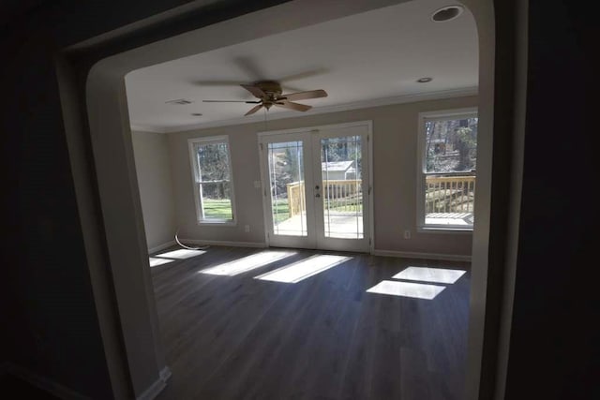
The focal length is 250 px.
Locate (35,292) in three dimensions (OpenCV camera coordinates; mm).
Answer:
(-1709, 599, 1595)

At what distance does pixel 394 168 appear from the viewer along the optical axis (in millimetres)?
3725

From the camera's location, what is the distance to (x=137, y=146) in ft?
14.6

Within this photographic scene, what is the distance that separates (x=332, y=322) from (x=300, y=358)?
53cm

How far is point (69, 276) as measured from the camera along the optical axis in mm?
1413

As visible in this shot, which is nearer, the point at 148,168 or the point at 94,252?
the point at 94,252

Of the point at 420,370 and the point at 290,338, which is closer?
the point at 420,370

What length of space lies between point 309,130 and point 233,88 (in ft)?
5.33

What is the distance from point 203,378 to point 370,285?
79.3 inches

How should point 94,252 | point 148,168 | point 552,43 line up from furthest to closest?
point 148,168, point 94,252, point 552,43

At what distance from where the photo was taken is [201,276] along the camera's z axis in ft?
11.6

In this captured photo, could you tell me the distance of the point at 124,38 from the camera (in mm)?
1128

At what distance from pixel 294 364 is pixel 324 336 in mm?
396

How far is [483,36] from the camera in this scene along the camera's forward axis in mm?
827

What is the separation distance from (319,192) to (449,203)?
196 centimetres

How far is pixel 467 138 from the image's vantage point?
11.1ft

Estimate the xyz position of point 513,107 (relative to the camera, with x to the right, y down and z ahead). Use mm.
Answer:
(634, -276, 734)

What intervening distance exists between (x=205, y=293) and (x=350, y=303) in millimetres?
1728

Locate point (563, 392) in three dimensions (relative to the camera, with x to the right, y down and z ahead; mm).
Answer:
(786, 575, 736)

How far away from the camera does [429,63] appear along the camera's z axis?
7.54 feet

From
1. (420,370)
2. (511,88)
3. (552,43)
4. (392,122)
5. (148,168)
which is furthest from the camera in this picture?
(148,168)

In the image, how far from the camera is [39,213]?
1.43 meters

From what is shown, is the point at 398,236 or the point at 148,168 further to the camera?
the point at 148,168
